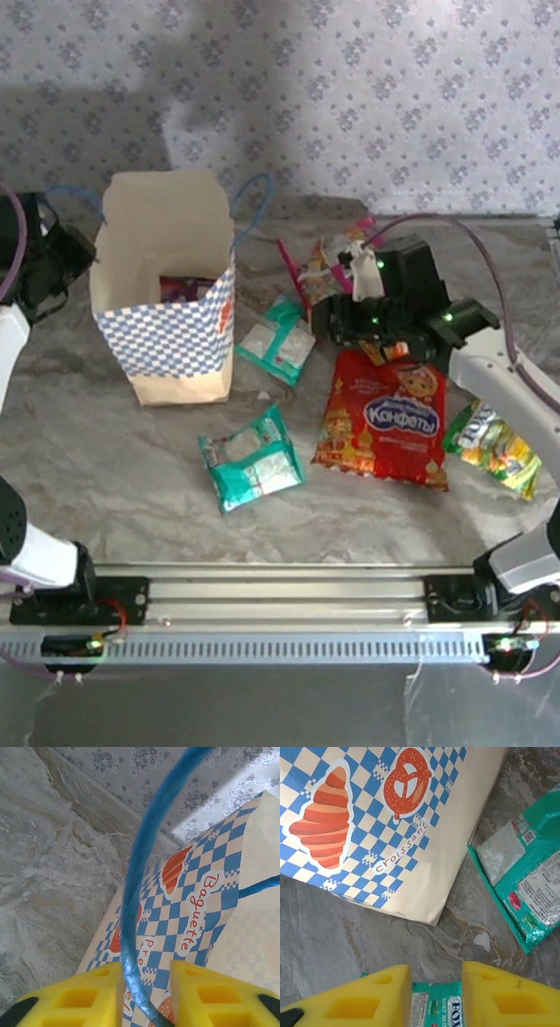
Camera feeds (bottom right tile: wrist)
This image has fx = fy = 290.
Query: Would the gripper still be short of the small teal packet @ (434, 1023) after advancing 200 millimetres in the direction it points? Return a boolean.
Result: false
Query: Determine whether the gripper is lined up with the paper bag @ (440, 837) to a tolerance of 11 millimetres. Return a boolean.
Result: false
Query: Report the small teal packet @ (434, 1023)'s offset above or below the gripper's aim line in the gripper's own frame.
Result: down by 189 millimetres
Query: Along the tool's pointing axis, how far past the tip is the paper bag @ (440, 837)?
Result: 202 millimetres
